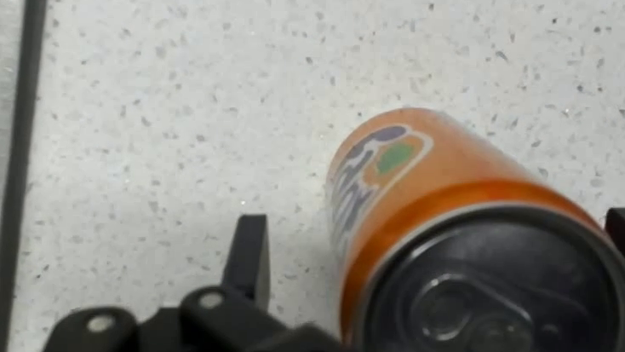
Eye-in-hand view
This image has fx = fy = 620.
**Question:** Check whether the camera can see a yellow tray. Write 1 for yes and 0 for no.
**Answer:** 0

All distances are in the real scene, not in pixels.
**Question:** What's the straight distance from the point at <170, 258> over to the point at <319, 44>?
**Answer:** 9.1 cm.

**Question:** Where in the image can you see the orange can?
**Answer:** <459, 199>

